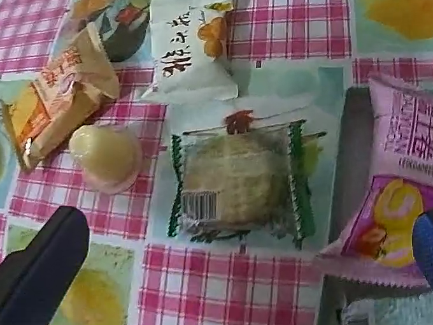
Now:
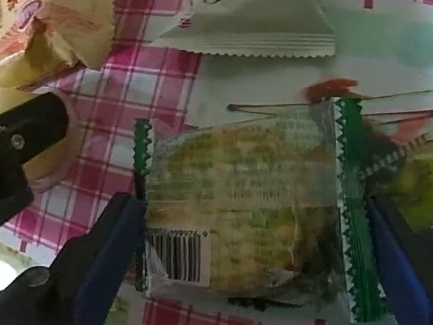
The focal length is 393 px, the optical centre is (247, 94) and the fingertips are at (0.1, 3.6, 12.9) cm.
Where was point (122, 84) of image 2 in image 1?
[124, 127]
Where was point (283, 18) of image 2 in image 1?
[206, 81]
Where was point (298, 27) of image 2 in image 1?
[216, 84]
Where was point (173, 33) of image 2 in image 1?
[149, 95]
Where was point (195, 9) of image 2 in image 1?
[159, 81]
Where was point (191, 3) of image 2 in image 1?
[157, 77]
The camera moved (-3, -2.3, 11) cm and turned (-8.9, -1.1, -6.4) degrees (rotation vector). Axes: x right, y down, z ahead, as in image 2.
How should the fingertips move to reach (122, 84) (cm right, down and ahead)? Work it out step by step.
Same point in image 1: (124, 127)
Lens distortion: too large to triangulate
Depth by eye ~ 15.5 cm
Right of the camera ~ -5.1 cm
Down from the camera ~ -0.4 cm
Offset = (right, down, depth) - fingertips = (-5.1, -0.4, 15.5) - (0.1, 3.6, 12.9) = (-5.2, -4.0, 2.6) cm
Between the fingers? no
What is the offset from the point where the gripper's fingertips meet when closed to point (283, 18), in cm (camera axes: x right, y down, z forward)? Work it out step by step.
Same point in image 1: (206, 81)
Lens distortion: small
With the camera's turn undone = (206, 81) rotated by (8.9, 1.1, 6.4) degrees = (218, 15)
Parallax in x = 218 - 283 = -65 px
Pixels from centre = 218 - 247 = -29 px
Depth = (focal length * move right - pixels from centre * move ahead) / parallax = (393 * (-3) - (-29) * 11) / (-65) = (-1179 - (-319)) / (-65) = -860 / (-65) = 13.2 cm
Right of the camera = (x - centre x) * depth / focal length = (283 - 247) * 13.2 / 393 = 1.2 cm
Down from the camera = (y - centre y) * depth / focal length = (18 - 94) * 13.2 / 393 = -2.6 cm
Offset = (right, down, depth) - fingertips = (1.2, -2.6, 13.2) - (0.1, 3.6, 12.9) = (1.1, -6.2, 0.3) cm
Between the fingers? no
